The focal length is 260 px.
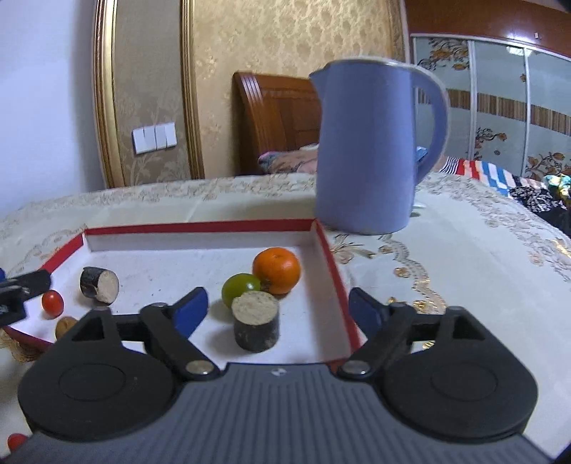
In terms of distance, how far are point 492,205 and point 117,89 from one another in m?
1.17

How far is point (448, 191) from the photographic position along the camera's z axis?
50.0 cm

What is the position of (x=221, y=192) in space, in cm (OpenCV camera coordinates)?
(-11.3, -6.7, 52.2)

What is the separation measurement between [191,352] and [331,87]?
0.34 meters

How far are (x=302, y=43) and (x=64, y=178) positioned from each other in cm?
146.4

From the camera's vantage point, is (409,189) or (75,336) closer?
(75,336)

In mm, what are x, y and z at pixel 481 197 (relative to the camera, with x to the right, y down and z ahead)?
(450, -62, 462)

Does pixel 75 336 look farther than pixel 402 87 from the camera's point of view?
No

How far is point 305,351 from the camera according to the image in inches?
7.13

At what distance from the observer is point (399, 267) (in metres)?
0.27

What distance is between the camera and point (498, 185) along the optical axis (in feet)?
4.02

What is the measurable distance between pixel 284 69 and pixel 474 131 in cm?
268.2

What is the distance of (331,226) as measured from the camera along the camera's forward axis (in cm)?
36.7

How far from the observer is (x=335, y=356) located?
172 millimetres

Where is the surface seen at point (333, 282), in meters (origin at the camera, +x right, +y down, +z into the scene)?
(0.047, 0.048, 0.219)

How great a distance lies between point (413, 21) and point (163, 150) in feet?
11.88

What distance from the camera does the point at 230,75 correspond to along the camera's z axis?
1.10 metres

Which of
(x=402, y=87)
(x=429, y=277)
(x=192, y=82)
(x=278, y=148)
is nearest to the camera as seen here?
(x=429, y=277)

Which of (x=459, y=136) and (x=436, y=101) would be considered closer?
(x=436, y=101)

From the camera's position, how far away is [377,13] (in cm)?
185.0

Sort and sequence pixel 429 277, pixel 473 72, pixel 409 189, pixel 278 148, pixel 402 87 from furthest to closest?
pixel 473 72
pixel 278 148
pixel 409 189
pixel 402 87
pixel 429 277

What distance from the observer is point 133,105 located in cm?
80.8

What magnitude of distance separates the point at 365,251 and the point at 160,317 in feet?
0.87
